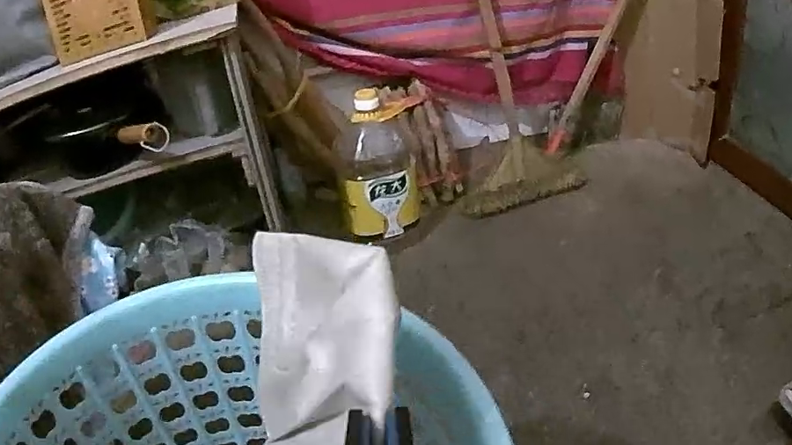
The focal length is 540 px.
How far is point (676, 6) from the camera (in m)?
1.141
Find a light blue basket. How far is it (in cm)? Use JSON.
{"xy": [125, 441], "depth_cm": 28.5}
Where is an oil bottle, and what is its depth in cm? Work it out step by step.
Location: (379, 190)
Edges: (367, 88), (386, 237)
Apparent size = √((386 − 367)² + (237 − 88)²) = 150 px
Physical size ≈ 30.0 cm
Depth = focal length × physical size / apparent size = 540 × 30.0 / 150 = 108.0 cm
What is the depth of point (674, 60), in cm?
122.7
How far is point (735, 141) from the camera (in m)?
1.181
